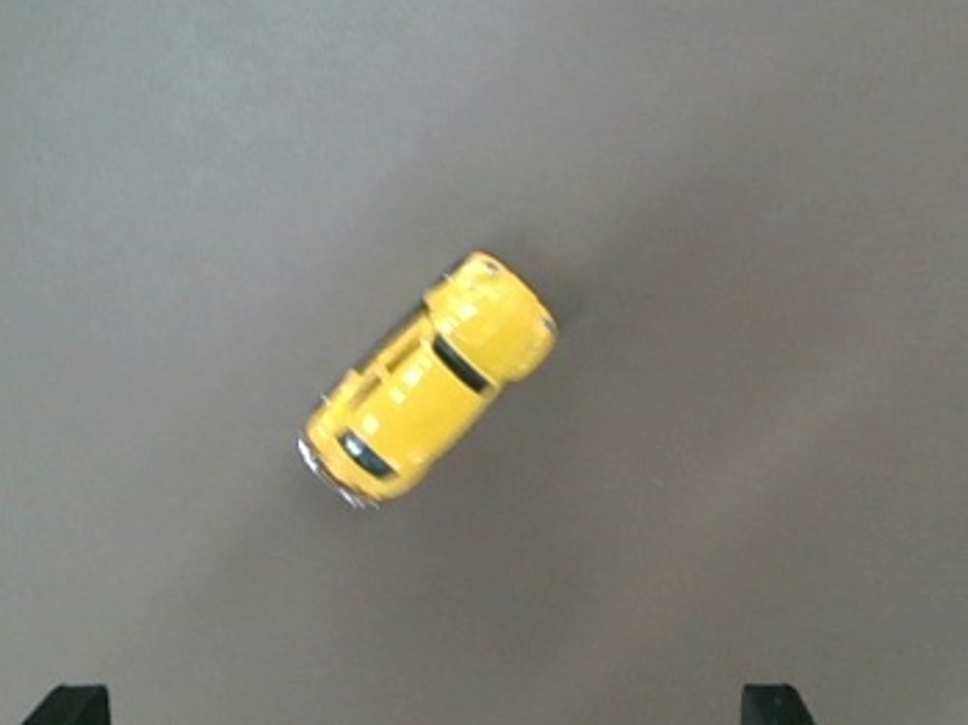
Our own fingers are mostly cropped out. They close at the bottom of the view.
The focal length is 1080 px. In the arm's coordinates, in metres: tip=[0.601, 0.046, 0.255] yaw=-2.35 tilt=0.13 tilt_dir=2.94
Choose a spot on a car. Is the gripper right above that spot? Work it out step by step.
Car: at (427, 380)
Spot straight below the gripper: (422, 349)
Gap right in the image ≈ 0.002 m
Gap up in the image ≈ -0.012 m
Image right, in the arm's axes = (cos(yaw), sin(yaw)) = (cos(-2.35), sin(-2.35)) = (-0.703, -0.711)
Image up, in the arm's axes = (-sin(yaw), cos(yaw)) = (0.711, -0.703)
Move = gap right × image right + gap up × image up = 0.002 × (-0.703, -0.711) + (-0.012) × (0.711, -0.703) = (-0.010, 0.007) m
Goal = tip + move = (0.601, 0.046) + (-0.010, 0.007) = (0.591, 0.053) m
Length of the move = √((-0.010)² + 0.007²) = 0.012 m
Lined up (within 0.02 m)? 0.012 < 0.02, so yes
